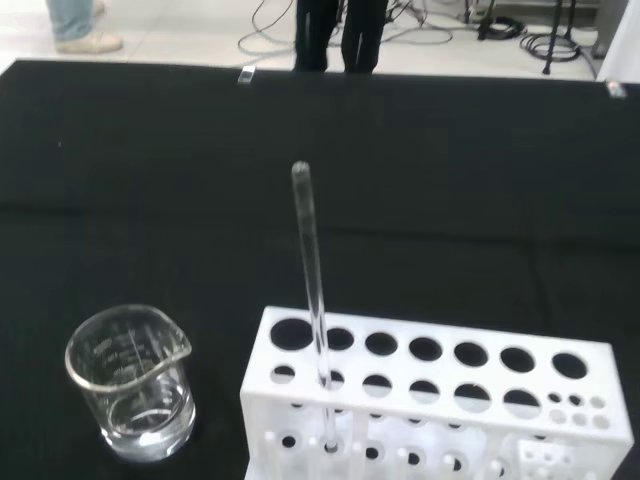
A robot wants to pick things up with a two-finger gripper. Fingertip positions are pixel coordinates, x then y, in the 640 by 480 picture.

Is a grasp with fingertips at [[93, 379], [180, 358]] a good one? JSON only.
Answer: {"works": false, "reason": "too_narrow"}

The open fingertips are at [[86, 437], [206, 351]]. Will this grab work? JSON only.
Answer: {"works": true}

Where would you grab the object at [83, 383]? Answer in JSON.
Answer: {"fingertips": [[64, 400], [200, 345]]}

